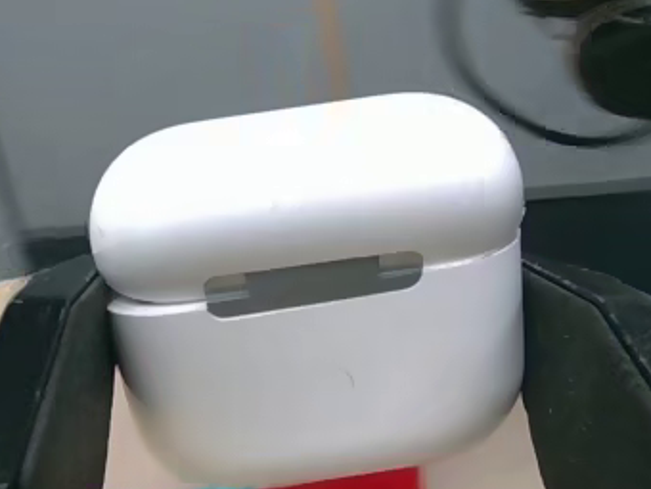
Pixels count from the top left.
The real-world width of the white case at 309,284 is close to 4.7 cm.
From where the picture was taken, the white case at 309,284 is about 8.4 cm away.
